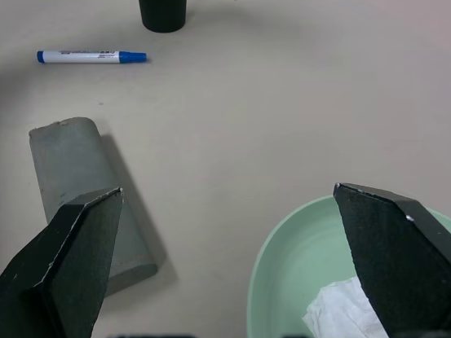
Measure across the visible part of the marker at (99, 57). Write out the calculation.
True size ≈ 12.2 cm
Edge pixels: (37, 57), (146, 57)
Size in the image = 146 - 37 = 109 px
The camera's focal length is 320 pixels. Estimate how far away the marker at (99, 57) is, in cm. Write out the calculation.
Distance from the camera = focal length × true size / size in the image = 320 × 12.2 / 109 = 35.8 cm
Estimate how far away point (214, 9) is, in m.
0.444
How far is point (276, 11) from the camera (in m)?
0.441
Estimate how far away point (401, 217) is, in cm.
7.2
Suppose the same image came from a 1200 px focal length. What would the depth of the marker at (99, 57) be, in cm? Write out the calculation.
Distance from the camera = focal length × true size / size in the image = 1200 × 12.2 / 109 = 134.3 cm
